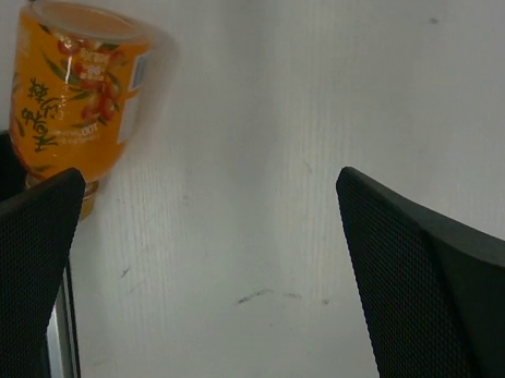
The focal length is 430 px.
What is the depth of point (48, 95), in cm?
19.5
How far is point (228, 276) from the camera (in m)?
0.282
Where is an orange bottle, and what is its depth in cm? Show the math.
Position in the image: (81, 57)
Endpoints: (11, 96), (133, 121)
Size in the image = sqrt((133 - 11)^2 + (121 - 96)^2) = 125 px
Actual size ≈ 6.0 cm
Distance from the camera = focal length * actual size / size in the image = 430 * 6.0 / 125 = 20.6 cm
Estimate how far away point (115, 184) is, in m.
0.273
